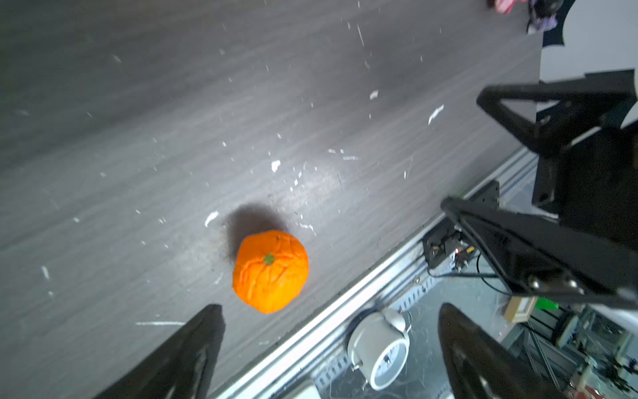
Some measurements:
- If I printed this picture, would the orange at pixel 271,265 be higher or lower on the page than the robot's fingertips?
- higher
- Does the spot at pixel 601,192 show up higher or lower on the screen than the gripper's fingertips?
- higher
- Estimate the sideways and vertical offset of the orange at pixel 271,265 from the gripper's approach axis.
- left: 4.2 centimetres, then down: 4.1 centimetres
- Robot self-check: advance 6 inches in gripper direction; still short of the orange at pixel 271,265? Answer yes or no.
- no
